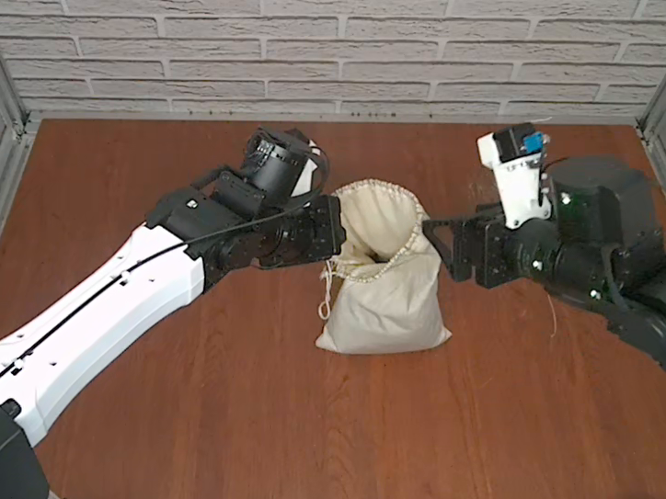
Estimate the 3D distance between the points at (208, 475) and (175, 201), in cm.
44.1
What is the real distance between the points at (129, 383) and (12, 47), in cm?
61.6
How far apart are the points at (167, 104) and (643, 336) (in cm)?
95.6
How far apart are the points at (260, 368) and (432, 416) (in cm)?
24.1
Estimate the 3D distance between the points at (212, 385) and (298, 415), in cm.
12.6
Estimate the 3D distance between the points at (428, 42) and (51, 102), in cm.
69.6
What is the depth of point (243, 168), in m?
0.608
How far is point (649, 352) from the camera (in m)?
0.483
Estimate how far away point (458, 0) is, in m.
1.075
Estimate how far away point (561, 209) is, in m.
0.528
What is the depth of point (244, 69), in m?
1.178
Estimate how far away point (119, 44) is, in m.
1.143
